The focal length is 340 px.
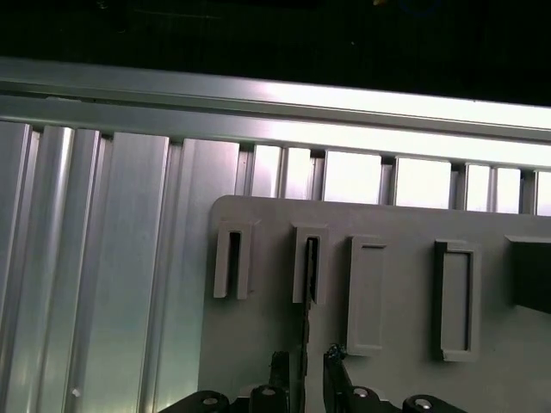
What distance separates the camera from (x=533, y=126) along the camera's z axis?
190 millimetres

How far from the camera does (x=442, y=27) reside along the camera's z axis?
884 millimetres

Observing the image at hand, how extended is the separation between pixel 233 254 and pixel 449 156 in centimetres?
13.1

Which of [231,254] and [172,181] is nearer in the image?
[231,254]

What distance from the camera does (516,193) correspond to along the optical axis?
0.189m

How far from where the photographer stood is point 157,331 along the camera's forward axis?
0.182m

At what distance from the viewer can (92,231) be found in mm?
184

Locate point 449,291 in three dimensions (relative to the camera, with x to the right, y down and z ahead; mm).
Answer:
(88, 40, 171)

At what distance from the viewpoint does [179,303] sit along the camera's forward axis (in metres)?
0.182

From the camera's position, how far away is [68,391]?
18.1 centimetres

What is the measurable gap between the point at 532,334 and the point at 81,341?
242 millimetres

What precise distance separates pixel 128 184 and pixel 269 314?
103 millimetres

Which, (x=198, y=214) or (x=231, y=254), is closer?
(x=231, y=254)

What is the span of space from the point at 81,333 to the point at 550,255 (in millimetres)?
237

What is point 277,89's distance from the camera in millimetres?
187

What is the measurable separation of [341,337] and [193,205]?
105 mm

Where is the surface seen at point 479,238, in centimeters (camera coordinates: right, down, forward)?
(11.0, 1.5, 18.1)

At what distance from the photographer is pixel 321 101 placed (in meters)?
0.187

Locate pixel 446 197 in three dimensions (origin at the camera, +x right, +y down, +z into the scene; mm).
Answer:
(95, -8, 188)

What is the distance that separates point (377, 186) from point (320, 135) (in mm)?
42
